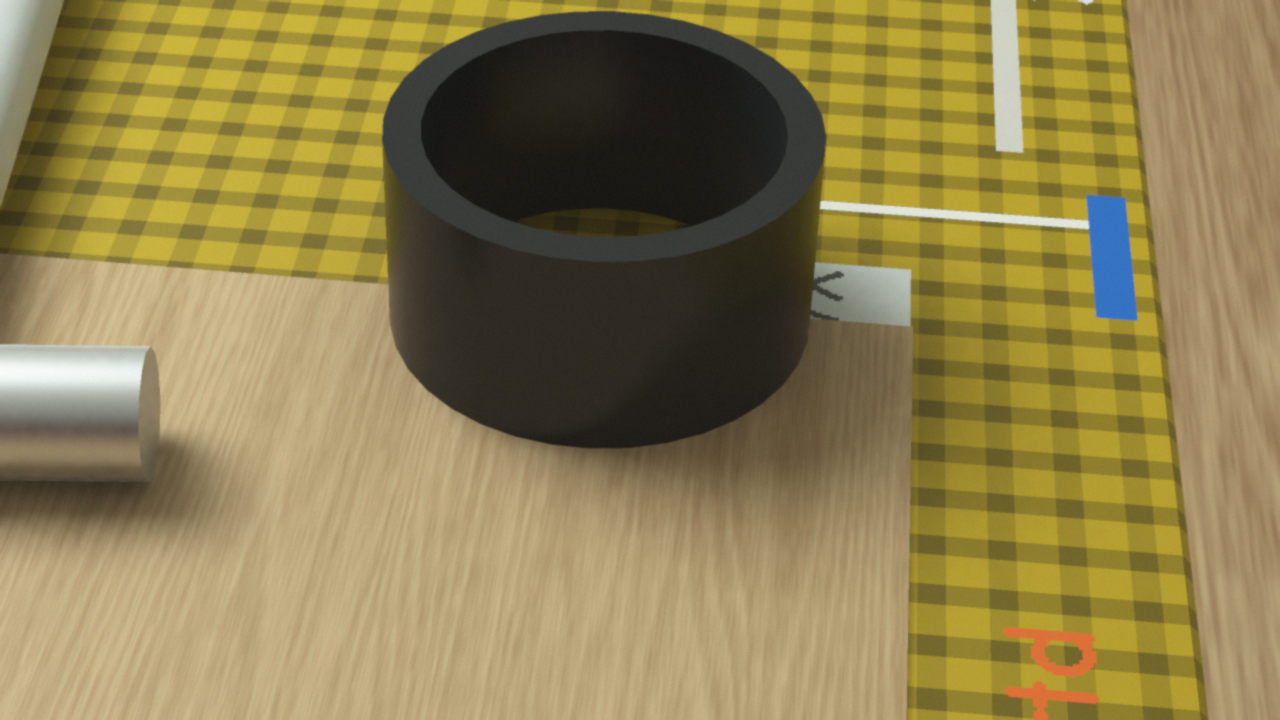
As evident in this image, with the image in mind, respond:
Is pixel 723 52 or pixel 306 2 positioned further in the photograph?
pixel 306 2

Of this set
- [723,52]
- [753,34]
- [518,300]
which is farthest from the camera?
[753,34]

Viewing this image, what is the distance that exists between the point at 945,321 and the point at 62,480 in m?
0.192

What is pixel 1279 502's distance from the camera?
66.72 inches

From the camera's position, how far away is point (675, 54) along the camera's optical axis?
55.7 cm

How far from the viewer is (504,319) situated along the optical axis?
506 mm

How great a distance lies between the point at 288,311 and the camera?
55.4 centimetres

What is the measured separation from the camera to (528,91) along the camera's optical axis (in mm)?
562

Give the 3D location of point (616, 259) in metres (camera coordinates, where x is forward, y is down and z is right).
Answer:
(0.492, -0.019, -0.005)

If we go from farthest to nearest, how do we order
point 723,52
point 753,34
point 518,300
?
point 753,34 > point 723,52 > point 518,300

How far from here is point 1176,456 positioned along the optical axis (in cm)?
52.9

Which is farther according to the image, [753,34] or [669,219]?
[753,34]

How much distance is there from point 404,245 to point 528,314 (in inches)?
1.32

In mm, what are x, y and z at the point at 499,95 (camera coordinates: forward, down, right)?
(558, -58, -31)

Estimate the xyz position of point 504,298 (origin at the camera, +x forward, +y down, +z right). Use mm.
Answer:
(503, -12, -27)

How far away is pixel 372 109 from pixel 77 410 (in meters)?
0.150

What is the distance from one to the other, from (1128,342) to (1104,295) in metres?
0.017

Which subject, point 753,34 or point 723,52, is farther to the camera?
point 753,34

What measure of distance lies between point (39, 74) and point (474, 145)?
11.7 centimetres

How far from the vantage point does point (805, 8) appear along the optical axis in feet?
2.163

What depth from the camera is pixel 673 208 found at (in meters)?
0.582

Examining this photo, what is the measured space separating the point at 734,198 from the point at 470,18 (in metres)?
0.117

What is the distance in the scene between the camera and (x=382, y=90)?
24.56 inches
